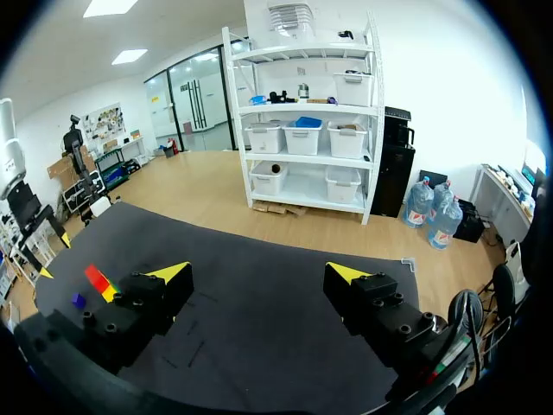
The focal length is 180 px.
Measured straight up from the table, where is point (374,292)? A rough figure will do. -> 247 mm.
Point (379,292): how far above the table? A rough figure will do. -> 246 mm.
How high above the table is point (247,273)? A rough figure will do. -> 0 mm.
